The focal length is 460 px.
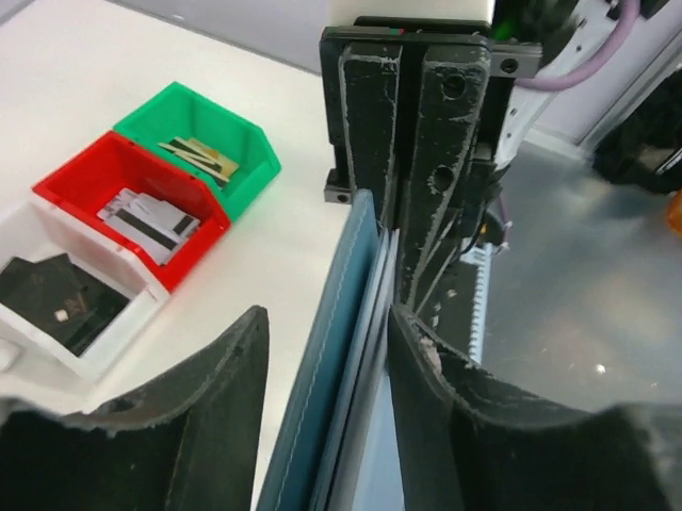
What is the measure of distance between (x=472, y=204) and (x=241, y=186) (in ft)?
1.398

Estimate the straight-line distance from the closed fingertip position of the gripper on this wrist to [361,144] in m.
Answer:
0.066

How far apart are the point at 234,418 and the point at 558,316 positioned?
0.656 metres

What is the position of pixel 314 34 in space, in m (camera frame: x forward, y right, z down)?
(0.843, -0.048, -0.406)

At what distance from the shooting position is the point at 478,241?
2.258 feet

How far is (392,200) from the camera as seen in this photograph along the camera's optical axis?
178 mm

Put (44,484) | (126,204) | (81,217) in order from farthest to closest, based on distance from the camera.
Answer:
1. (126,204)
2. (81,217)
3. (44,484)

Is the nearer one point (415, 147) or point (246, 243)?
point (415, 147)

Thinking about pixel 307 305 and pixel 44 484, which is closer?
pixel 44 484

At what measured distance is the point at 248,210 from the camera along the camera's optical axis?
0.627 m

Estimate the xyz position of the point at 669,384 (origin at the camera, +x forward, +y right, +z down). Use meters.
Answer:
(0.631, 0.450, 0.177)

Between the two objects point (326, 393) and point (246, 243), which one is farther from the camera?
point (246, 243)

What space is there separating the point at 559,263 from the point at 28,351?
707mm

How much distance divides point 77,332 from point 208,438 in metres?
0.476

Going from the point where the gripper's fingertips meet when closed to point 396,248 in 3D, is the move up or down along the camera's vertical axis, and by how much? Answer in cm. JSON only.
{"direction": "up", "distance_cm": 2.2}

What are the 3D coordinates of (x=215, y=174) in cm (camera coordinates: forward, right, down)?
(63.0, -17.2, -11.2)

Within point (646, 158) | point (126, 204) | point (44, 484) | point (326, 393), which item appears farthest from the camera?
point (646, 158)

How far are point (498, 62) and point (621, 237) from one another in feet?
2.400

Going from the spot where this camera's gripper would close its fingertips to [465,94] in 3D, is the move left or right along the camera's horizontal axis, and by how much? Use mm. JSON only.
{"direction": "right", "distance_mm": 46}

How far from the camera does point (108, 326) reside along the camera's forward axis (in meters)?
0.460

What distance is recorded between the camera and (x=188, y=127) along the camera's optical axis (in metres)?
0.654

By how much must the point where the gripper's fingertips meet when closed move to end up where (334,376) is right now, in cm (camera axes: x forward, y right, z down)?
(-2.8, 0.3, 1.3)

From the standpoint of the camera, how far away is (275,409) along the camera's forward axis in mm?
497

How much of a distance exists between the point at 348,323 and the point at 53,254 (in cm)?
51.6

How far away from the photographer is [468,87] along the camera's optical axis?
15.3cm

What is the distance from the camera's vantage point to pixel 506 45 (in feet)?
0.540

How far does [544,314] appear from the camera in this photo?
25.45 inches
